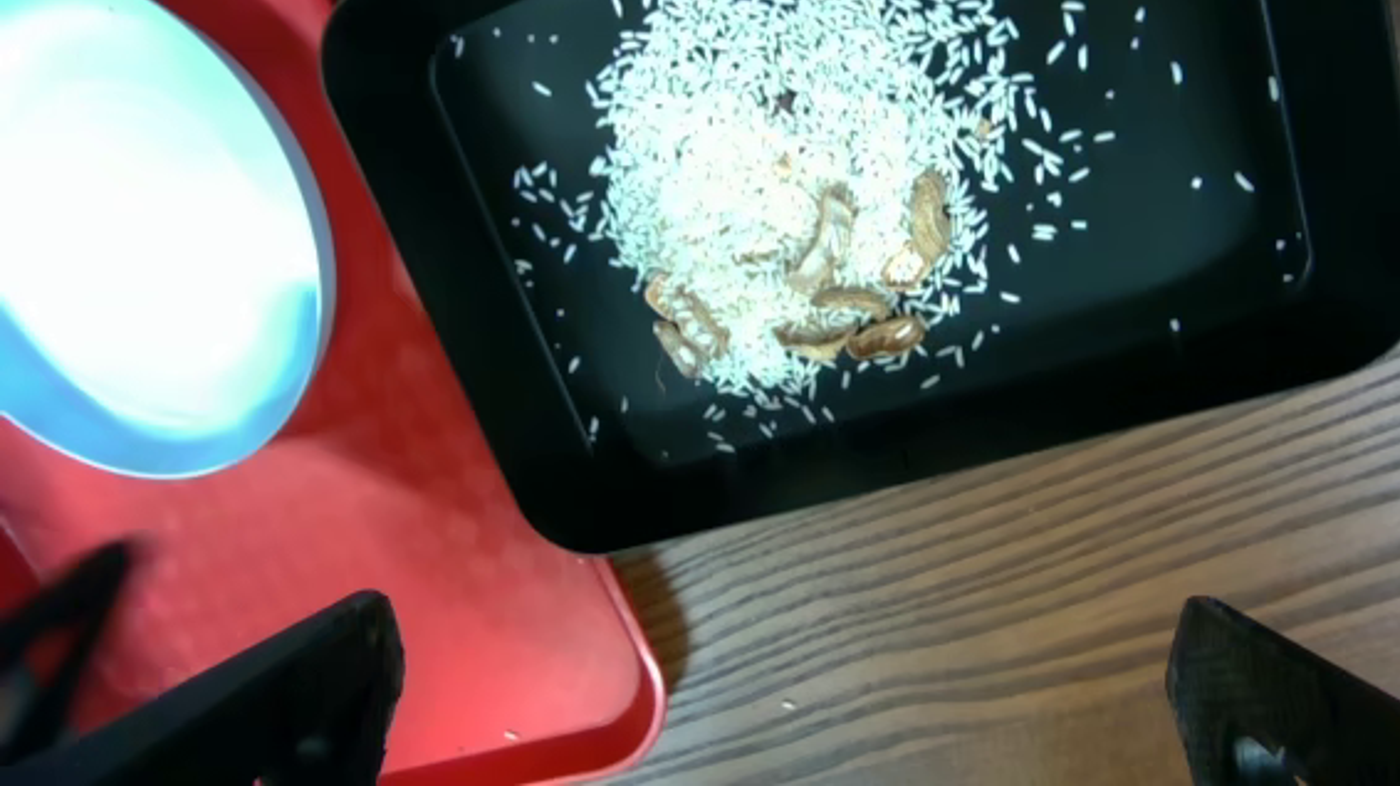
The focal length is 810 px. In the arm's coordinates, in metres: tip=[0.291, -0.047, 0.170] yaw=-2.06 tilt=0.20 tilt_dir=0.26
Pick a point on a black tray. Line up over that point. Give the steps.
Black tray: at (1178, 317)
Where the gripper would land: (861, 299)
Offset right in the image ≈ 0.098 m
Offset up in the image ≈ -0.002 m
Image right, in the arm's axes = (cos(yaw), sin(yaw)) = (cos(-2.06), sin(-2.06)) = (-0.470, -0.883)
Image up, in the arm's axes = (-sin(yaw), cos(yaw)) = (0.883, -0.470)
Move = offset right · image right + offset up · image up = 0.098 · (-0.470, -0.883) + (-0.002) · (0.883, -0.470) = (-0.048, -0.086) m
Goal = tip + move = (0.291, -0.047) + (-0.048, -0.086) = (0.243, -0.133) m
Length of the move = √((-0.048)² + (-0.086)²) = 0.098 m
Already lined up (within 0.02 m)? 0.098 ≥ 0.02, so no
